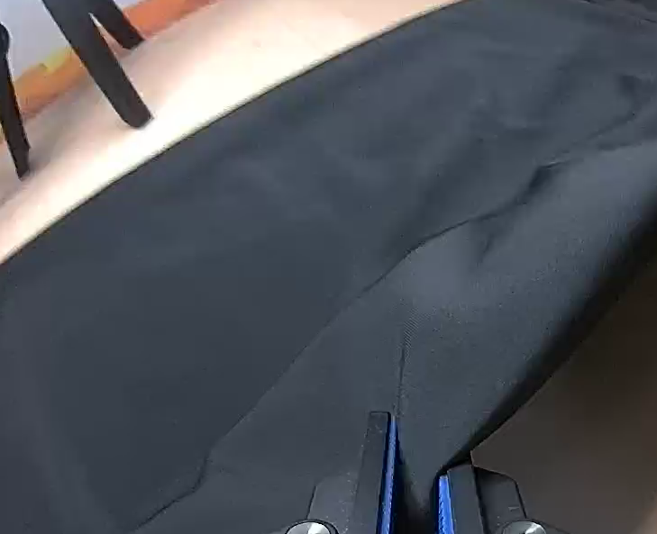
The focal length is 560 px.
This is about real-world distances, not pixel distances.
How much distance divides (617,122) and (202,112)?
8.04 inches

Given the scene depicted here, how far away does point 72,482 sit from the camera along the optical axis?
174mm

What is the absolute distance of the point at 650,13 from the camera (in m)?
0.258

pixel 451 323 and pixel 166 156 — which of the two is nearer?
pixel 451 323

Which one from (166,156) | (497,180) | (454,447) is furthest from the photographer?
(166,156)

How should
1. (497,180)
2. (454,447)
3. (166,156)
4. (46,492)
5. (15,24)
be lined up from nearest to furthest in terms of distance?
1. (454,447)
2. (46,492)
3. (497,180)
4. (166,156)
5. (15,24)

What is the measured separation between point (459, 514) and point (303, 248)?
0.469ft

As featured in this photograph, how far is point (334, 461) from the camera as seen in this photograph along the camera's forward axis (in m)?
0.143

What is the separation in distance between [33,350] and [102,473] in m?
0.068

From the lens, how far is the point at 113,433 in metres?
0.183

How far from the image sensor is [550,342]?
11.7 cm

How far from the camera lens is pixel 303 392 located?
160mm

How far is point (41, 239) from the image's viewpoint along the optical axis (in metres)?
0.246

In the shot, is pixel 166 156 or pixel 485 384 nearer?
pixel 485 384

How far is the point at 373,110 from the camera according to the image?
0.250 meters

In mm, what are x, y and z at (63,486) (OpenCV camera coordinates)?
(-99, 77, 174)

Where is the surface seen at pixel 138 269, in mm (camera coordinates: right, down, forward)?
(-80, 1, 223)

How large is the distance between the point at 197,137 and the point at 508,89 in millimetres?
152

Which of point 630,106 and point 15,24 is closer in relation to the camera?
point 630,106

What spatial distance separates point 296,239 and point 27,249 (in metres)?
0.139

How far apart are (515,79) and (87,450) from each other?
0.246m

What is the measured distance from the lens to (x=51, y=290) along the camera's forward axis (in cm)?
22.5

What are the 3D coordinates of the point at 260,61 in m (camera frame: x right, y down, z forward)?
(-0.041, -0.115, 0.298)
